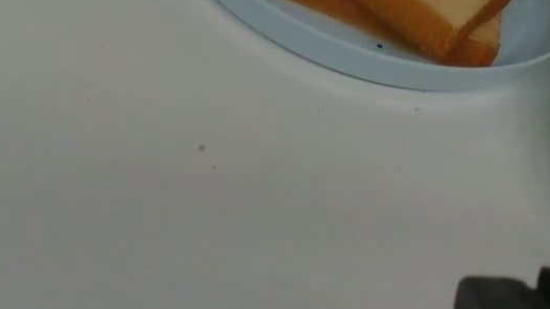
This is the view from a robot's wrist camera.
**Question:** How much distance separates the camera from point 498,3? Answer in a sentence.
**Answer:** Point 498,3 is at a depth of 36.2 centimeters.

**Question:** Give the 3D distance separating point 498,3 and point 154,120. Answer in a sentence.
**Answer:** distance from point 498,3 to point 154,120 is roughly 14.3 centimeters

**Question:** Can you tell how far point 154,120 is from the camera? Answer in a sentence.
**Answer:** Point 154,120 has a depth from the camera of 30.0 centimeters.

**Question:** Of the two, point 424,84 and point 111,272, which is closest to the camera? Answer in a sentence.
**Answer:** In the depth comparison of point 424,84 and point 111,272, the closer one is point 111,272.

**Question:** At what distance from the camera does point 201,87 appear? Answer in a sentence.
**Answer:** From the viewpoint of this photo, point 201,87 is 31.7 centimeters away.

